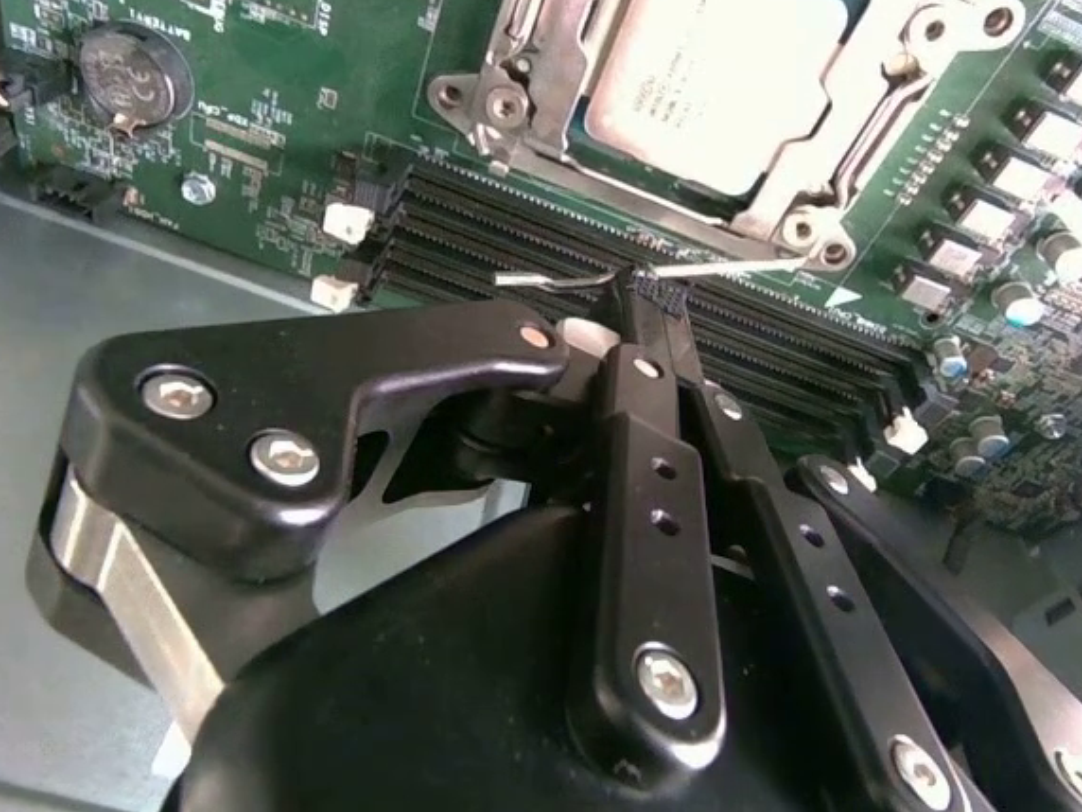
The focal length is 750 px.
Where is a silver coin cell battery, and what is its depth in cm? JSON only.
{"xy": [131, 74], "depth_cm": 15.9}
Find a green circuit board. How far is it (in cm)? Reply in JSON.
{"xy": [280, 23], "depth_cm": 15.5}
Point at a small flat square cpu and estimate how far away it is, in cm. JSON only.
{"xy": [734, 63], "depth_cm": 14.3}
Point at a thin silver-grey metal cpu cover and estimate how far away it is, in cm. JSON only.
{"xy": [895, 52], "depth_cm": 14.3}
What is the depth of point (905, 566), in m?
0.105
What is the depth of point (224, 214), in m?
0.186
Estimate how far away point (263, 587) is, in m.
0.072
